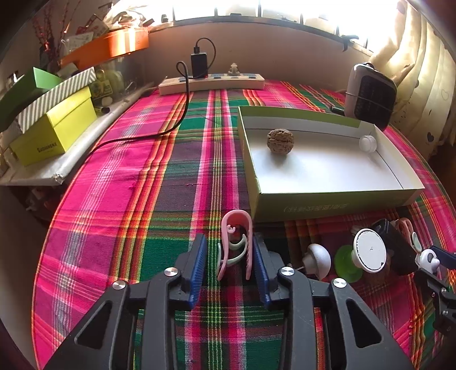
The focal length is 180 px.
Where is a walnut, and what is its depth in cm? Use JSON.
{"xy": [279, 140], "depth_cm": 17.3}
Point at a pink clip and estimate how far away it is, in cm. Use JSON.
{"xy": [235, 242], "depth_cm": 12.2}
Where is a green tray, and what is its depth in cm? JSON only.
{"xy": [336, 199], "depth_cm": 11.6}
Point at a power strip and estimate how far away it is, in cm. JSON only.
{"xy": [211, 82], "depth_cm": 34.5}
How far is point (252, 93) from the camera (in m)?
0.335
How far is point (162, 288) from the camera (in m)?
0.065
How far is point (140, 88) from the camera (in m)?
0.435
